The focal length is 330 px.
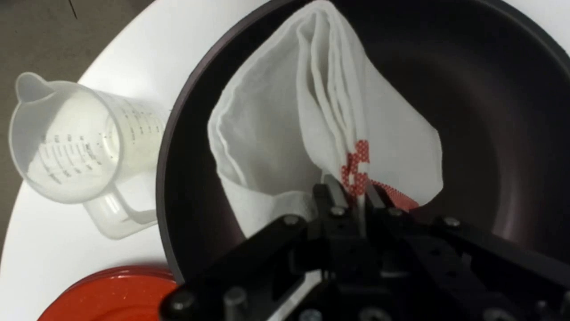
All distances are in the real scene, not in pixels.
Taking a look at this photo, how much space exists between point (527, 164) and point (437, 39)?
120 millimetres

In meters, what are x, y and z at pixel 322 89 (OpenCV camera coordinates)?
(0.017, -0.034, 0.156)

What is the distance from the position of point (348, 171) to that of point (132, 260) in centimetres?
26.6

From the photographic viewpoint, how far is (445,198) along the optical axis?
0.919ft

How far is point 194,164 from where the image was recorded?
0.278 metres

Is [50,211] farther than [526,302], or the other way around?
[50,211]

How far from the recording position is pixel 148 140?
10.42 inches

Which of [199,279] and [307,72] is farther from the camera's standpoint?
[307,72]

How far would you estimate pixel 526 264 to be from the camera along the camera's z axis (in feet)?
0.331

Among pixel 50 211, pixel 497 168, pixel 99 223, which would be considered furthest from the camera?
pixel 50 211

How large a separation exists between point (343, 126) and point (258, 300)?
87 mm

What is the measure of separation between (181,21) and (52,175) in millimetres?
165

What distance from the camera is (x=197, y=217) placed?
28.7 cm

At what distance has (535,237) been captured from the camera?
0.251 meters

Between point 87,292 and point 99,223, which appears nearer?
point 99,223

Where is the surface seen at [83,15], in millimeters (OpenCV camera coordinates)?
(-663, -481, 1074)

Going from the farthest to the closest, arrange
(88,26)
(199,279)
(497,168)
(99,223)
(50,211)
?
(88,26) > (50,211) > (497,168) > (99,223) > (199,279)

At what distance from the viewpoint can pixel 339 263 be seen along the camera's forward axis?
9.3cm

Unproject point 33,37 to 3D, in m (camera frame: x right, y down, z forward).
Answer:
(-0.855, -0.421, 1.108)

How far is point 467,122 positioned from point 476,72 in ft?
0.134

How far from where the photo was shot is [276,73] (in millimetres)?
172

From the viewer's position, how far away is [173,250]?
0.861ft

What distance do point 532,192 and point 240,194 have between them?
0.232m
